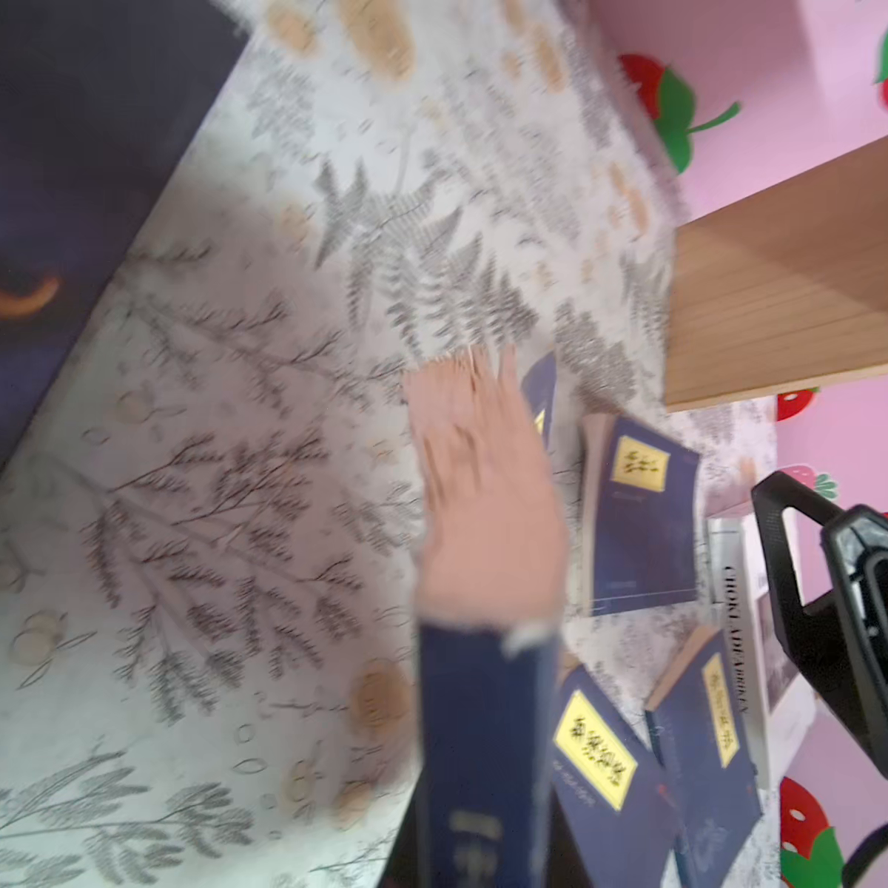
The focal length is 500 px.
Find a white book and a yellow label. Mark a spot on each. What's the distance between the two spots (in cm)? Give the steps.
White book: pixel (774, 692), depth ≈ 51.4 cm
Yellow label: pixel (587, 741), depth ≈ 30.2 cm
Gap across the image ≈ 24.6 cm
Depth gap = 51.4 − 30.2 = 21.2 cm
Distance = √(gap across the image² + depth gap²) = √(24.6² + 21.2²) = 32.5 cm
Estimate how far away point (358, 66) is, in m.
0.24
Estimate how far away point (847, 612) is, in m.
0.15
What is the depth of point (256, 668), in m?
0.18
